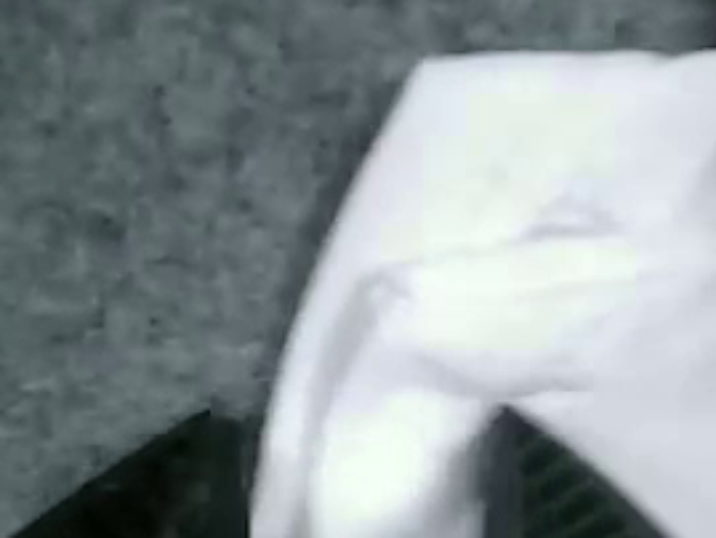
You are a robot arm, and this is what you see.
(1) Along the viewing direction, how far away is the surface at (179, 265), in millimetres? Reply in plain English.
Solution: Close to 110 mm.
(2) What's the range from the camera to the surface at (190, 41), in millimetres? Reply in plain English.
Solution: About 101 mm.
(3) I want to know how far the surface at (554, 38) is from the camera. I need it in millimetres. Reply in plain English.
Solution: I'd estimate 101 mm.
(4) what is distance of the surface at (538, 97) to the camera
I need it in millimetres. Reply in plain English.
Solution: It's about 103 mm away.
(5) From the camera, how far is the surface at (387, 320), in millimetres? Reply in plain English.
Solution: 113 mm.
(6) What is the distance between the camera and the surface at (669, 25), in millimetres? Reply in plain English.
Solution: 100 mm or so.
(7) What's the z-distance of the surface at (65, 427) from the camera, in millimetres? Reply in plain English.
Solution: Depth: 118 mm.
